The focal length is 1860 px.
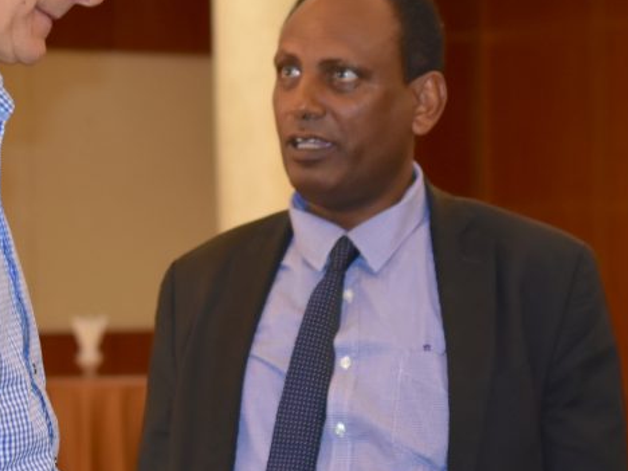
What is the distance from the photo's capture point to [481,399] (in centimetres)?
271

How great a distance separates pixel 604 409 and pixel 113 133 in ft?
33.9

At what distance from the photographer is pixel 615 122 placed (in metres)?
12.7

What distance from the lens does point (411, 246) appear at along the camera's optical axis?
290 cm

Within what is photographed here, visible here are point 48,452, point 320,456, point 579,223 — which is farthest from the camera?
point 579,223

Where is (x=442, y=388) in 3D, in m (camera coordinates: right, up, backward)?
(0.19, -0.23, -2.76)

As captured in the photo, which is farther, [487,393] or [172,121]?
[172,121]

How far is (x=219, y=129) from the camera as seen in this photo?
8.47 m

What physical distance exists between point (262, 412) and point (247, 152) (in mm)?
5564

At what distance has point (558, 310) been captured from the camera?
111 inches

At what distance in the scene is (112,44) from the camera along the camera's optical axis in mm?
12888

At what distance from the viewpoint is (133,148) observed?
42.7ft

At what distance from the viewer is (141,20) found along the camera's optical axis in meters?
13.0

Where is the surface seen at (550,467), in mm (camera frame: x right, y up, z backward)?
(354, -346, -2786)

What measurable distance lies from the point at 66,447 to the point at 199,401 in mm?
5465

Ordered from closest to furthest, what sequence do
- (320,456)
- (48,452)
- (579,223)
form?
(48,452)
(320,456)
(579,223)

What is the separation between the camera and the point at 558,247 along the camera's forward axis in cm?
288

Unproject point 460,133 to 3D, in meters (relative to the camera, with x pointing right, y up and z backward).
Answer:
(1.08, 0.75, -13.69)

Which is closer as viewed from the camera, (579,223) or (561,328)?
(561,328)

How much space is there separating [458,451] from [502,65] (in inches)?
431

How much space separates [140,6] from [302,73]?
403 inches

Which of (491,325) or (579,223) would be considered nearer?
(491,325)

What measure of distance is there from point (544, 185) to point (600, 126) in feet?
2.12
